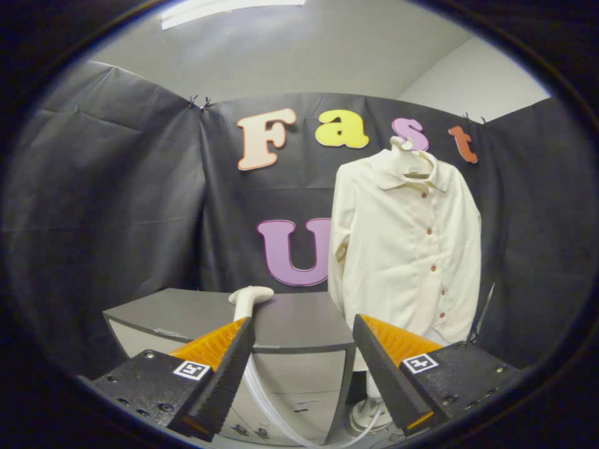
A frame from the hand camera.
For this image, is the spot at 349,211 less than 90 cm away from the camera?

Yes

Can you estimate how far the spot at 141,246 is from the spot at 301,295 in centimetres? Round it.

59

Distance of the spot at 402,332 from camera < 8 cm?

No

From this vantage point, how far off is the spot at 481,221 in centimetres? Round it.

45

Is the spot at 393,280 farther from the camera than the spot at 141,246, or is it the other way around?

spot at 141,246

